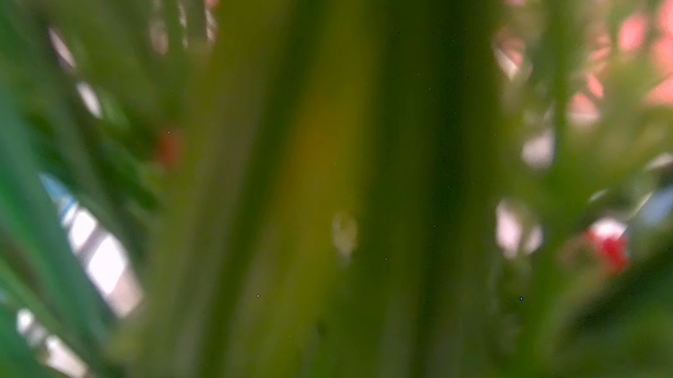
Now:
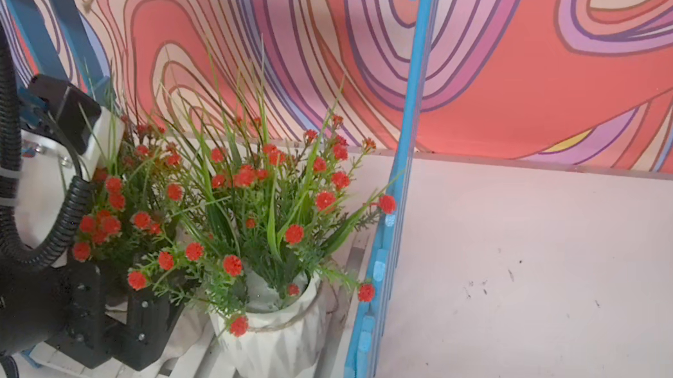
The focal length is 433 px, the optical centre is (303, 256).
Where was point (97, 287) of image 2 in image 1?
moved
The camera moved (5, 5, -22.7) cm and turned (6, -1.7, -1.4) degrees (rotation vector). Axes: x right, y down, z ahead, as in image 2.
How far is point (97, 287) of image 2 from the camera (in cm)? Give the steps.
In image 1: it moved, so can't triangulate
Depth by eye ≈ 24.1 cm
